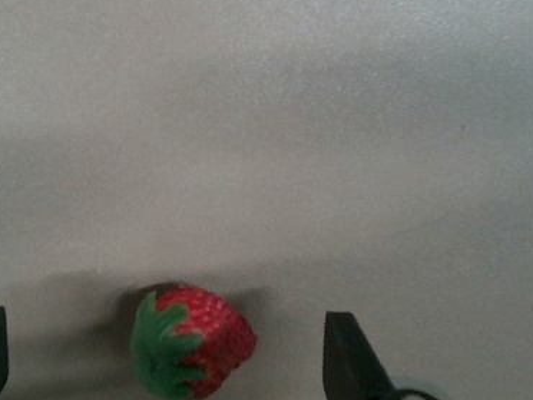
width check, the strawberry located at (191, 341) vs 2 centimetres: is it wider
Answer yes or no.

yes

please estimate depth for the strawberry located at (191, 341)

0.148 metres

